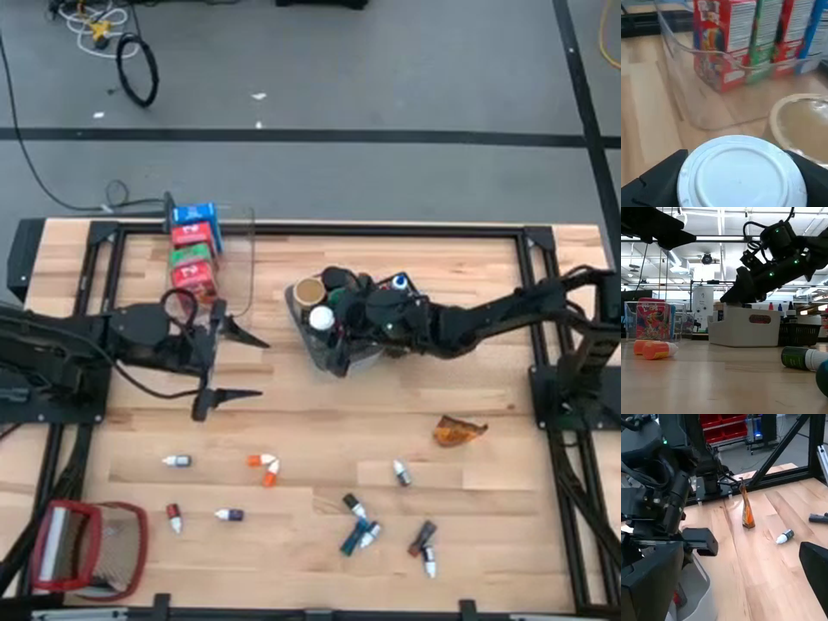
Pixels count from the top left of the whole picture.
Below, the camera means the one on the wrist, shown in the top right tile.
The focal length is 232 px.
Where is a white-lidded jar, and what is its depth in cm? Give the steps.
Position in the image: (741, 193)
Edges: (676, 190), (806, 190)
Size in pixels = 806 - 676 = 130 px
Actual size ~ 4.5 cm
Distance = focal length * actual size / size in pixels = 232 * 4.5 / 130 = 8.0 cm
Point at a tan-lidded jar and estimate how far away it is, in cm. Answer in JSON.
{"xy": [824, 136], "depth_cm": 12.0}
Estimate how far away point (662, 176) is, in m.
0.076
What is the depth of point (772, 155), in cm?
8.8
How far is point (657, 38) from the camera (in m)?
0.449
